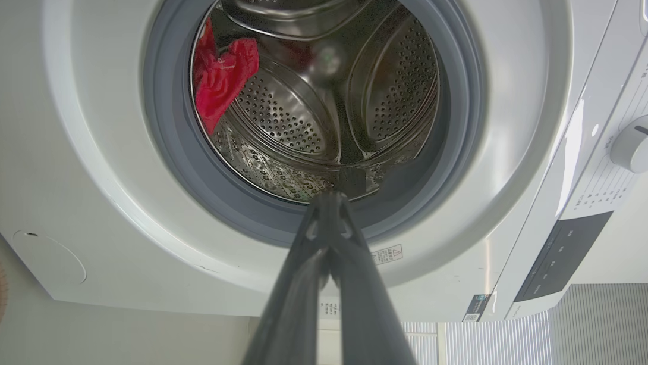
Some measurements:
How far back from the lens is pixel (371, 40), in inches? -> 23.5
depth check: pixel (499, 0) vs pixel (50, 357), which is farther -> pixel (50, 357)
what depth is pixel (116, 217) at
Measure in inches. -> 14.6
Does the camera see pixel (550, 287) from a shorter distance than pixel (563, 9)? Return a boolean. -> False
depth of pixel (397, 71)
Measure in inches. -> 24.8
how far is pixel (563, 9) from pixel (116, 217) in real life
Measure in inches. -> 20.0
